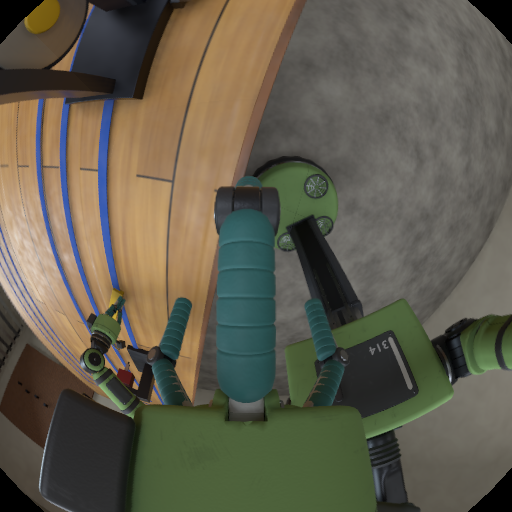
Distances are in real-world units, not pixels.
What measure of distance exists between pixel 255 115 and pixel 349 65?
1.149 m

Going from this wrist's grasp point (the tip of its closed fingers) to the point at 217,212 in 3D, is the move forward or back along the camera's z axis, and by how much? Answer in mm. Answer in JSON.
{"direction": "back", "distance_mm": 86}

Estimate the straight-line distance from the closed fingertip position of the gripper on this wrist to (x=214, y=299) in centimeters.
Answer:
174.2

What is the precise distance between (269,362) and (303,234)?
3.233ft

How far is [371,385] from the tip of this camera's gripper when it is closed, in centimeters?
29.0

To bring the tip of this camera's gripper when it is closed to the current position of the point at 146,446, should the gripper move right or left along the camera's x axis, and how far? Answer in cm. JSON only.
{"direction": "left", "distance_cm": 2.0}

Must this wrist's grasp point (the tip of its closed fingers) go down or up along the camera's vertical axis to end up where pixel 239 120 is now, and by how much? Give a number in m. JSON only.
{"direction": "up", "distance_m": 0.258}

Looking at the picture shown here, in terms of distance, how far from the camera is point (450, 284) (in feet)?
6.143

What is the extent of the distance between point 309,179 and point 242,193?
1.015 meters

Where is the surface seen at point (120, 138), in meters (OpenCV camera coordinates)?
(-0.282, -0.245, 0.299)

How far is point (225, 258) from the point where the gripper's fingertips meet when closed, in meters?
0.090

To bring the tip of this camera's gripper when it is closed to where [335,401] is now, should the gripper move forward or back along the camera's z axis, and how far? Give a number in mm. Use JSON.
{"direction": "forward", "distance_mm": 114}

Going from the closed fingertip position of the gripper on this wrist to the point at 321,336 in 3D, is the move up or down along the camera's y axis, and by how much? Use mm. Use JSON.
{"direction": "down", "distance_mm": 40}

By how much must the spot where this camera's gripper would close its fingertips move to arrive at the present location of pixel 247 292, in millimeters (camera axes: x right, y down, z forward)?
(3, -5, -92)

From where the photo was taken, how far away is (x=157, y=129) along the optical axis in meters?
0.301

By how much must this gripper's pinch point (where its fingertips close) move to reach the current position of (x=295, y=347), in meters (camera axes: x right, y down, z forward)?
(0.084, 0.171, 0.236)

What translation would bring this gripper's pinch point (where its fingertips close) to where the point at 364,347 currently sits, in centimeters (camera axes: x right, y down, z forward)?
(19.7, 14.9, 15.9)

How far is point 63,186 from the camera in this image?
0.328 m

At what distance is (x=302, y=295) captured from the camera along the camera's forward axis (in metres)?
1.782

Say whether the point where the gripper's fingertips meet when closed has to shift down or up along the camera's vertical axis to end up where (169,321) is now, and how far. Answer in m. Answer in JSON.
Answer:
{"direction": "down", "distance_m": 0.033}
